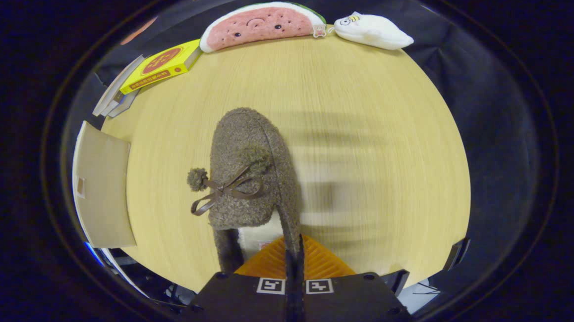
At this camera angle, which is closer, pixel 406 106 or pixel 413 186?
pixel 413 186

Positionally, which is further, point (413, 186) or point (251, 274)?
point (413, 186)

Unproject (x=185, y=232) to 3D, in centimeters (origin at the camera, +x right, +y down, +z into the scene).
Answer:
(-14.2, 10.8, 16.4)

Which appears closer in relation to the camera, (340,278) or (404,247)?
(340,278)

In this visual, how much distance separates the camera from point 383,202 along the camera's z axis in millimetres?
159

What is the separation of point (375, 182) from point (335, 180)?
0.165 feet

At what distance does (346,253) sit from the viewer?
0.472ft

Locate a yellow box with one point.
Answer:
(160,65)

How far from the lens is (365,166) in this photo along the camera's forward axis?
0.173 m

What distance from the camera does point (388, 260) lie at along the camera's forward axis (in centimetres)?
13.4

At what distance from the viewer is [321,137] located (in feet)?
0.609

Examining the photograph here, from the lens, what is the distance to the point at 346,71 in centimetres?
22.2

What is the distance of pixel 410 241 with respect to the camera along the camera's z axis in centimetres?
13.8

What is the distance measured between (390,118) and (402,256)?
231 mm

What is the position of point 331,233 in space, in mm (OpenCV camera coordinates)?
(47, 91, 153)

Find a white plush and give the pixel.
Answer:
(373, 31)

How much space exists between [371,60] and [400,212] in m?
0.342

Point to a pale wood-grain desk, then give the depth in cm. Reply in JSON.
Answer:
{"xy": [366, 111], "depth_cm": 19.6}

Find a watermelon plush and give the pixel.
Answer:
(259,23)

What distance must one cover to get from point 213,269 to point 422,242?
0.980 ft

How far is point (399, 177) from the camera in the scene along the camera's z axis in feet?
0.544
